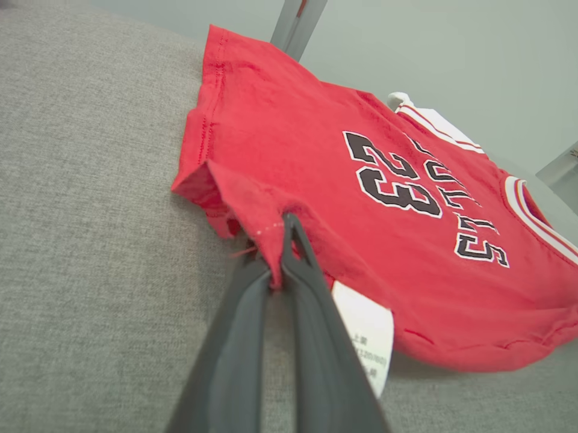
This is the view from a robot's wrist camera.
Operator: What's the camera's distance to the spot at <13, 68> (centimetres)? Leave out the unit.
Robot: 16.4
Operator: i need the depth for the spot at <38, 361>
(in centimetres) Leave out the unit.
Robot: 9.6
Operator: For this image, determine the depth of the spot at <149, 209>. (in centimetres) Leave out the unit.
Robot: 14.6
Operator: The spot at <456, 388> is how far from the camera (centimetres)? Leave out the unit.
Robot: 17.0
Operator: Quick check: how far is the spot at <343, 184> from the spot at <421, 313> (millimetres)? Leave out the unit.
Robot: 102
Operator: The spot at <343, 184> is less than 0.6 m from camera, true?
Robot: Yes.
